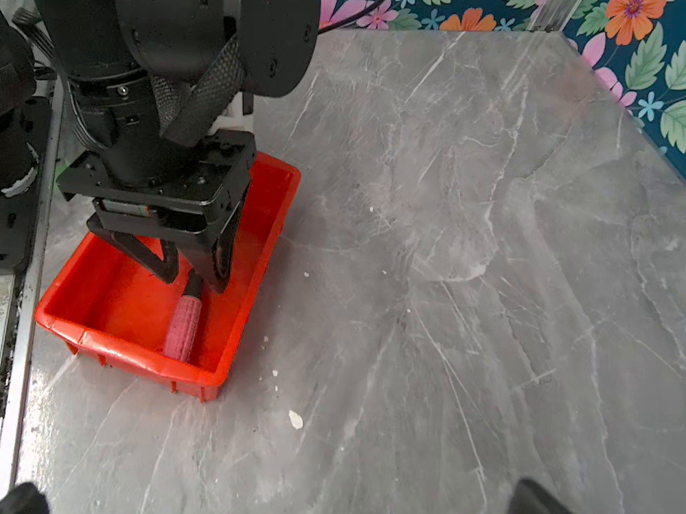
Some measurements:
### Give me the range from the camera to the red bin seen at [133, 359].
279 mm.

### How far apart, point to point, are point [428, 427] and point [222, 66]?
Around 318 mm, point to point.

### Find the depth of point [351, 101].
The camera is 609 mm from point [351, 101].

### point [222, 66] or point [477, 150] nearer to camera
Pretty sure it's point [222, 66].

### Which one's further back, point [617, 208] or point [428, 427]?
Point [617, 208] is more distant.

